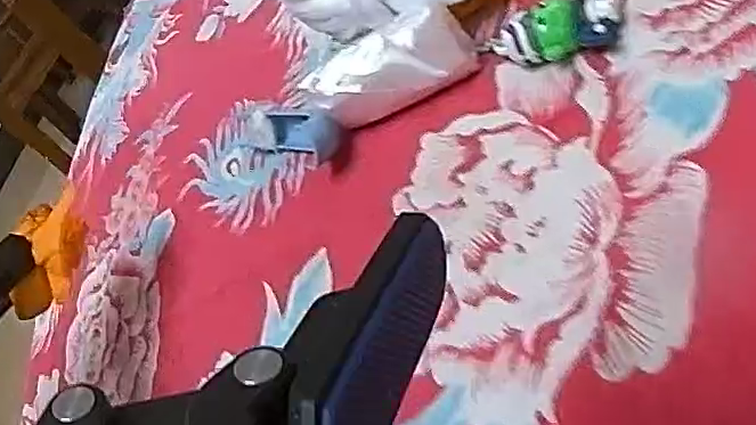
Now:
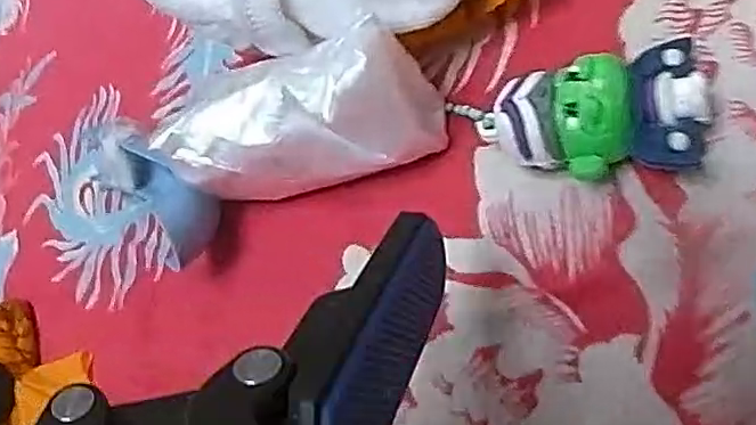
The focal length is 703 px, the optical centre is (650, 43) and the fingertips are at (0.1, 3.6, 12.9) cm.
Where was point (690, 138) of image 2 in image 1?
[607, 28]
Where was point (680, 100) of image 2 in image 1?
[600, 10]
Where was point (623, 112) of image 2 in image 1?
[569, 19]
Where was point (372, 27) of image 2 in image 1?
out of view
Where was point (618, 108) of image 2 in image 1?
[566, 17]
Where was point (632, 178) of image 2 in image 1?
[580, 59]
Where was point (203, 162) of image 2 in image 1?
[334, 91]
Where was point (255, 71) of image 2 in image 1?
[364, 37]
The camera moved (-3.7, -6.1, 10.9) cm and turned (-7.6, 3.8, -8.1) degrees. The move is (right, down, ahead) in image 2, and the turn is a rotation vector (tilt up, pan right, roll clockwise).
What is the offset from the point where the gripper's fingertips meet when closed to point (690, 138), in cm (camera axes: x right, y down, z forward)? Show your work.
In image 1: (607, 28)
Lens distortion: small
With the camera's turn undone = (607, 28) rotated by (7.6, -3.8, 8.1) degrees = (568, -76)
Disparity in y = -76 - 138 = -214 px
Pixels from centre = -76 - 43 = -119 px
Depth = (focal length × move down - pixels from centre × move ahead) / disparity = (703 × (-6.1) - (-119) × 10.9) / (-214) = (-4288.3 - (-1297.1)) / (-214) = -2991.2 / (-214) = 14.0 cm
Right of the camera = (x - centre x) × depth / focal length = (690 - 650) × 14.0 / 703 = 0.8 cm
Down from the camera = (y - centre y) × depth / focal length = (138 - 43) × 14.0 / 703 = 1.9 cm
Offset = (right, down, depth) - fingertips = (0.8, 1.9, 14.0) - (0.1, 3.6, 12.9) = (0.7, -1.7, 1.1) cm
Is that point where the fingertips would close? maybe
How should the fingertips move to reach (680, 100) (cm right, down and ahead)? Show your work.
In image 1: (600, 10)
Lens distortion: small
With the camera's turn undone = (600, 10) rotated by (7.6, -3.8, 8.1) degrees = (564, -95)
Disparity in y = -95 - 100 = -195 px
Pixels from centre = -95 - 43 = -138 px
Depth = (focal length × move down - pixels from centre × move ahead) / disparity = (703 × (-6.1) - (-138) × 10.9) / (-195) = (-4288.3 - (-1504.2)) / (-195) = -2784.1 / (-195) = 14.3 cm
Right of the camera = (x - centre x) × depth / focal length = (680 - 650) × 14.3 / 703 = 0.6 cm
Down from the camera = (y - centre y) × depth / focal length = (100 - 43) × 14.3 / 703 = 1.2 cm
Offset = (right, down, depth) - fingertips = (0.6, 1.2, 14.3) - (0.1, 3.6, 12.9) = (0.5, -2.4, 1.4) cm
Is that point where the fingertips would close? no
